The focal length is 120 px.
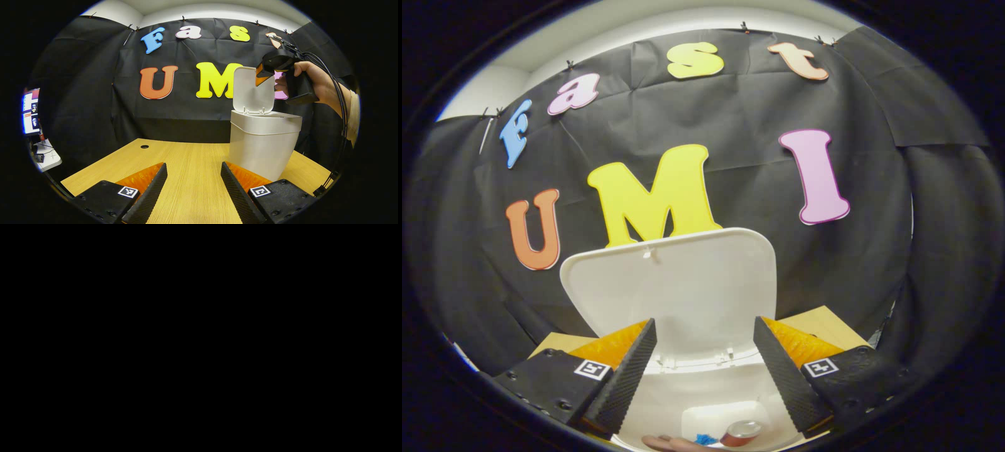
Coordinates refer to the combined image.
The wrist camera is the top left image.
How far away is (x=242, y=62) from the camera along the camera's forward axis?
84.1cm

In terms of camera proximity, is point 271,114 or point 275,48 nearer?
point 271,114

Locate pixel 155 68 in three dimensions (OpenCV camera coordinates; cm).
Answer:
(-35.6, -41.4, 83.7)

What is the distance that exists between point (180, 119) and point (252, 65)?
2.595ft

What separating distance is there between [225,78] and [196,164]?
71.2cm

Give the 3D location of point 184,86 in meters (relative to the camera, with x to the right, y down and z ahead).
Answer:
(-0.109, -0.220, 0.839)

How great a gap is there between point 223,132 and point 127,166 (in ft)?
2.12

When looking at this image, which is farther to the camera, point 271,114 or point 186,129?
point 186,129

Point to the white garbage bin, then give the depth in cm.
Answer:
(264,147), 24.7 cm

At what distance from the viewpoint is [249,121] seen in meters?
0.26

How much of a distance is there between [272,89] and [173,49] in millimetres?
864

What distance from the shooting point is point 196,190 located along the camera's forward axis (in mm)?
301

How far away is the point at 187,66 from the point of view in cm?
84.5

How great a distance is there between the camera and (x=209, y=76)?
83.5 cm

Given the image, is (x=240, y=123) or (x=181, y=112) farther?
(x=181, y=112)

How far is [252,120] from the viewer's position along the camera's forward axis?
250 millimetres

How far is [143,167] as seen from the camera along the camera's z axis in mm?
409

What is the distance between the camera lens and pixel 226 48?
0.84 metres
